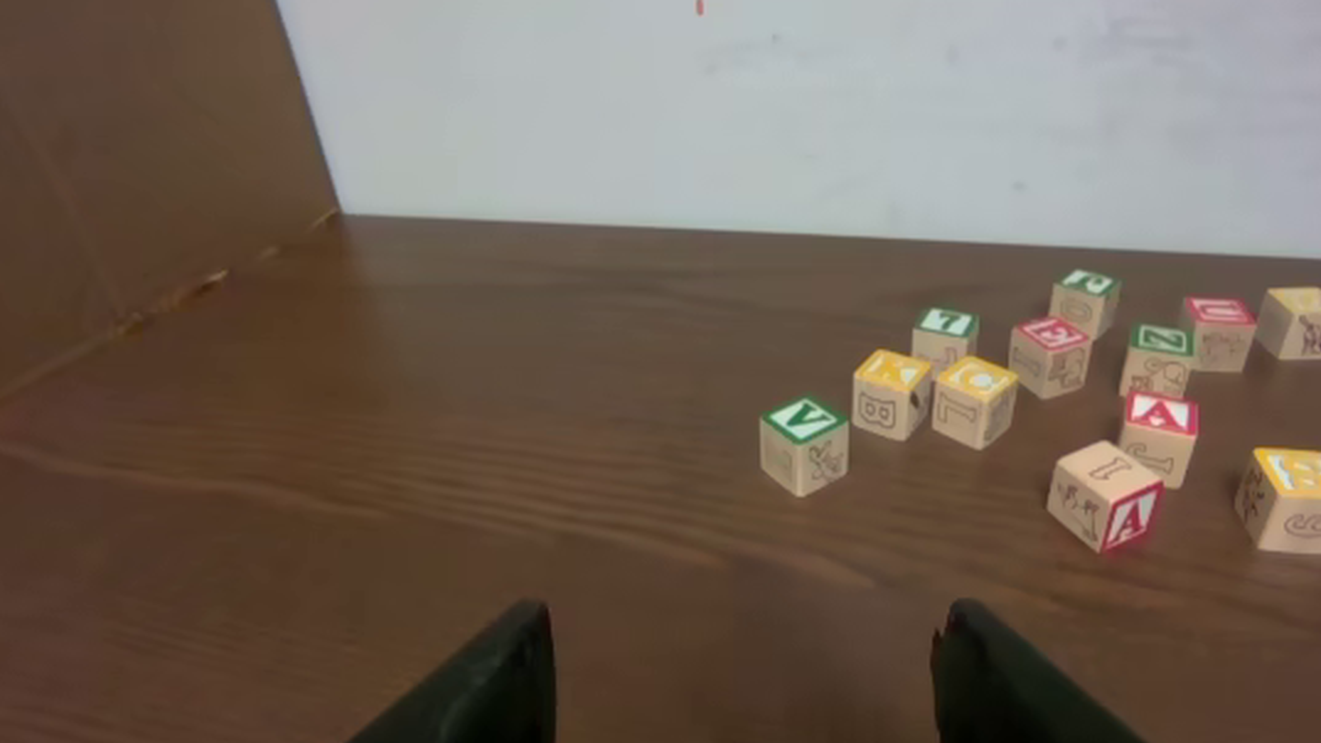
the yellow-faced cube at [975, 385]_width (meters): 0.040
width of the green-faced cube at [800, 426] in scene (meters): 0.039
